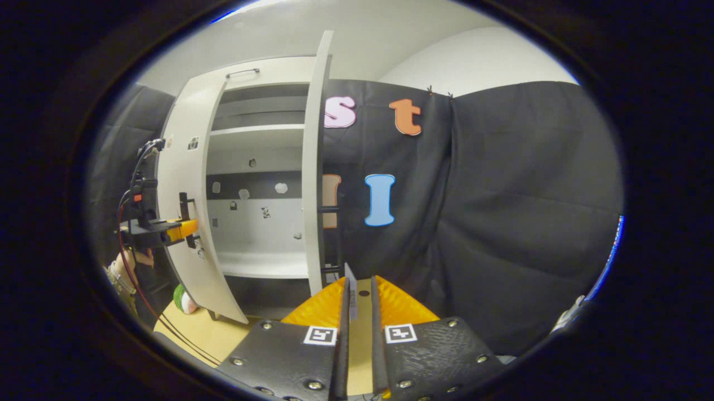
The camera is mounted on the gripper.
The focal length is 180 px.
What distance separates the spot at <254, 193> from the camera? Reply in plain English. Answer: The camera is 631 mm from the spot at <254, 193>.
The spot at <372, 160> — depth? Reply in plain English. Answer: Around 467 mm.
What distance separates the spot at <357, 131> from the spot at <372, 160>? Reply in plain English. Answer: Somewhere around 97 mm.
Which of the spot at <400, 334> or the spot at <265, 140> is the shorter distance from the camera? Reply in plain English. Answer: It's the spot at <400, 334>.
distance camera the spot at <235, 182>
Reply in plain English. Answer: About 598 mm.
